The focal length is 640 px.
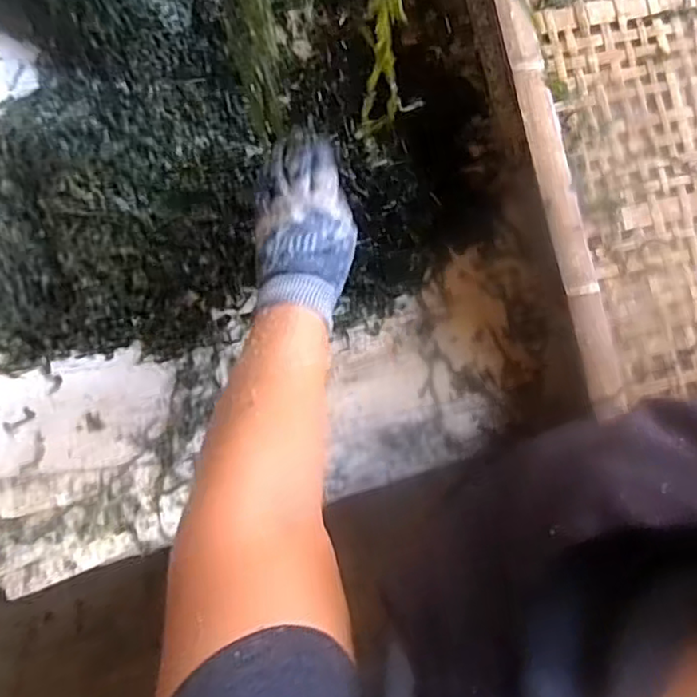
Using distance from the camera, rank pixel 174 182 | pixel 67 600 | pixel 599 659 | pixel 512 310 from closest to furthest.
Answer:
pixel 599 659, pixel 512 310, pixel 174 182, pixel 67 600

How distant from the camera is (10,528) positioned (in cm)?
75.0

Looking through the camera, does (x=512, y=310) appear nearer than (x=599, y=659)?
No

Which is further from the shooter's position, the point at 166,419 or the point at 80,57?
the point at 80,57

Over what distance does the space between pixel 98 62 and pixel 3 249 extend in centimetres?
26.6

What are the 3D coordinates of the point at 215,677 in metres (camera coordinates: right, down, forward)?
(-0.050, 0.131, 0.305)

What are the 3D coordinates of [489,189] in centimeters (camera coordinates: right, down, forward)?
(17.5, -19.8, 74.0)

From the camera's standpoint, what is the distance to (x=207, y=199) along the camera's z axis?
2.559 feet

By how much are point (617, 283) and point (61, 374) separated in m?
0.588

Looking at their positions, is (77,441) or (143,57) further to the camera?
(143,57)

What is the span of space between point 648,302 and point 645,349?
4.5 cm

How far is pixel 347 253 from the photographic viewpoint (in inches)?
23.56

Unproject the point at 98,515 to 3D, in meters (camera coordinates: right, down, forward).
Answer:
(-0.237, 0.153, 0.724)

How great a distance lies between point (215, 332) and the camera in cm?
75.6

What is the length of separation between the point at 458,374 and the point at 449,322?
6.6 centimetres

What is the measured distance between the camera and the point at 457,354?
27.02 inches

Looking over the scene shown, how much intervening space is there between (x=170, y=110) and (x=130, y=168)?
10.1cm

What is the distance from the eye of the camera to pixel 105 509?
0.723 meters

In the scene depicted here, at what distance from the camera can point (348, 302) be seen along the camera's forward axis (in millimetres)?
737

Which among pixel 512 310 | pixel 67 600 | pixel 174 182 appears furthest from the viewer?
pixel 67 600

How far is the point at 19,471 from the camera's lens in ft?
2.315

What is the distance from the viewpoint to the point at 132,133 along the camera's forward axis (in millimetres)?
773

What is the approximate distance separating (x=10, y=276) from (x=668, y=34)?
0.738 metres
